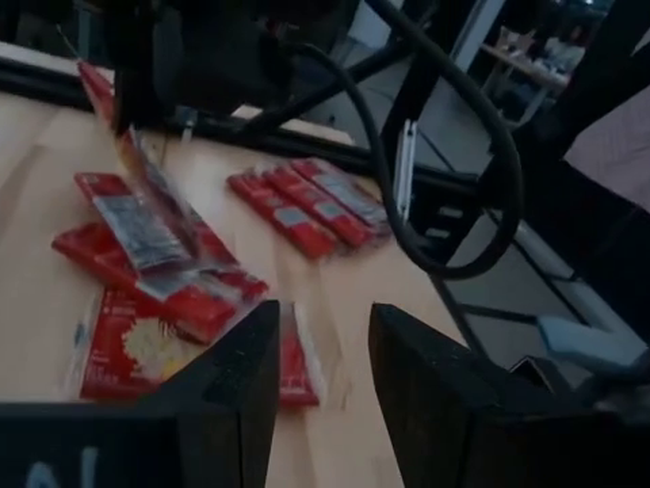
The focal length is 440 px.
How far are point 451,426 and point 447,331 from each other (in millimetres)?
411

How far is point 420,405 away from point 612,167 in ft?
8.872

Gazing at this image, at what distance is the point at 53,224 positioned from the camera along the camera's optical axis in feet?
1.226

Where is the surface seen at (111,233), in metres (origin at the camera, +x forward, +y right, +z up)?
(0.358, -0.181, 0.009)

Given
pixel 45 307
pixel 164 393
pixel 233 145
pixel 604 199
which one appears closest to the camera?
pixel 164 393

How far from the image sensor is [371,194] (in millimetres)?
609

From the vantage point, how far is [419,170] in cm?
74.2

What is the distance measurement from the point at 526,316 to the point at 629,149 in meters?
0.991

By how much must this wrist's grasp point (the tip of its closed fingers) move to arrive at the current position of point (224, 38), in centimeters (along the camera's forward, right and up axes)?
(9.5, -4.9, 11.7)

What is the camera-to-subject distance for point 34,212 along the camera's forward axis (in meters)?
0.377

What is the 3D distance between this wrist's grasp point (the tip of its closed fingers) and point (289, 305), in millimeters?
289

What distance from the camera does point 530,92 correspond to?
12.419 ft

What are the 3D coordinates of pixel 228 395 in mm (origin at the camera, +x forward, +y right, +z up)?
(61, -14, -21)

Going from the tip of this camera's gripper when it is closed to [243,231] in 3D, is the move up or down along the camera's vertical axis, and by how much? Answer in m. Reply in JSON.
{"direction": "up", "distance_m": 0.034}

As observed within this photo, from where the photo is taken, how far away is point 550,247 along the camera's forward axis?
8.969 feet

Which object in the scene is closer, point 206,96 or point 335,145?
point 206,96

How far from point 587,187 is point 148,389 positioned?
278.8cm

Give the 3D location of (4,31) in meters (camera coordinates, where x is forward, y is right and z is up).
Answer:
(2.078, -1.612, 1.069)

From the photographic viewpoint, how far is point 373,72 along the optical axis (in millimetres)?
625

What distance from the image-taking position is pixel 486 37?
4.353 m

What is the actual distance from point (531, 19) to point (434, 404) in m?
4.982

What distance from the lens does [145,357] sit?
28.6cm

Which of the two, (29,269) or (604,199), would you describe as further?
(604,199)

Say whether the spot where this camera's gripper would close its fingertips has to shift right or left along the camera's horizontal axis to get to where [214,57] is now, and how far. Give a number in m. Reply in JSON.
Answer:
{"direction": "left", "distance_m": 0.054}

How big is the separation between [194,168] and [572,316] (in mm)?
2247

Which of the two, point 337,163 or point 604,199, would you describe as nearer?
point 337,163

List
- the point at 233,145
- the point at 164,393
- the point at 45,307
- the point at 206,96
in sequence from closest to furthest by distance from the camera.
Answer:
the point at 164,393 → the point at 206,96 → the point at 45,307 → the point at 233,145
